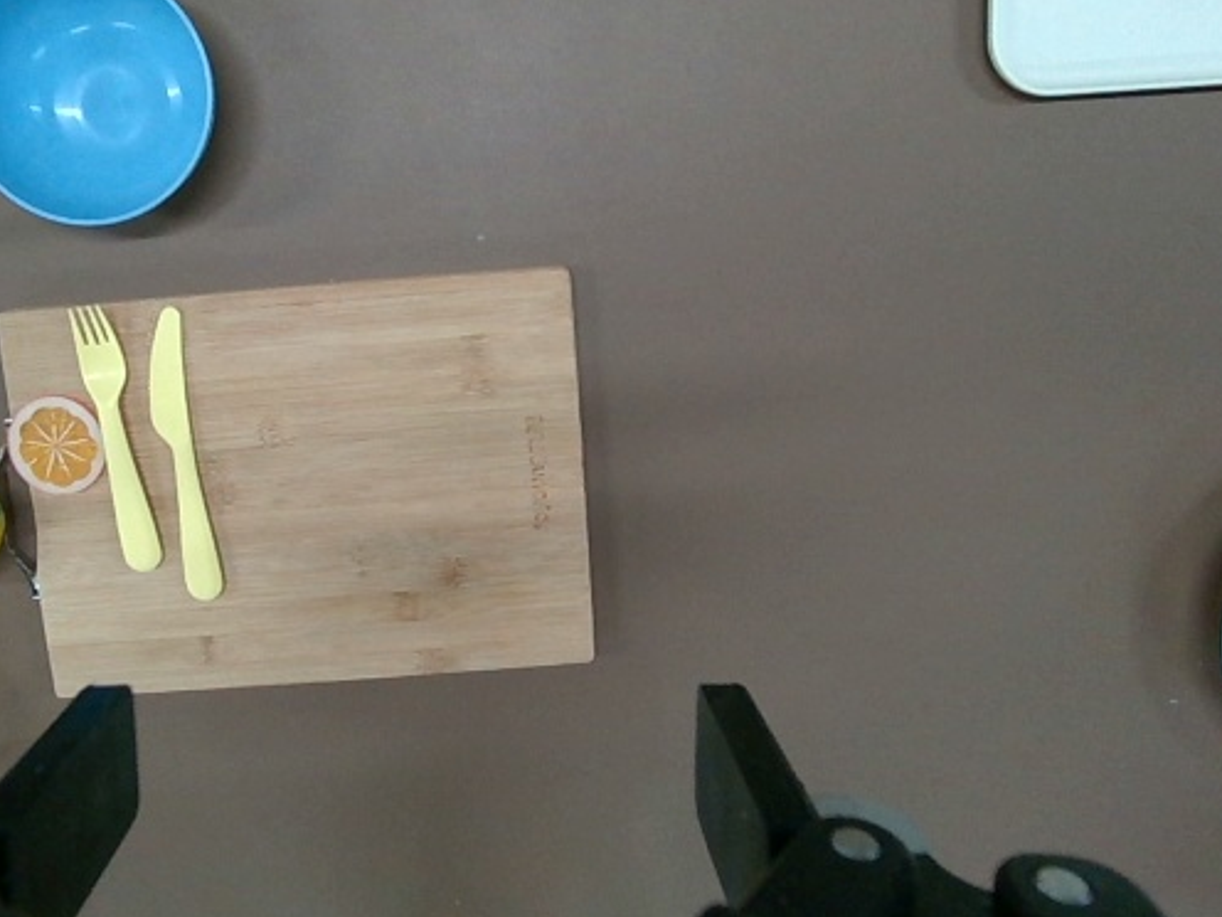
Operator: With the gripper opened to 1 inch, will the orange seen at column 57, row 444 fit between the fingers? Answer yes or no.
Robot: no
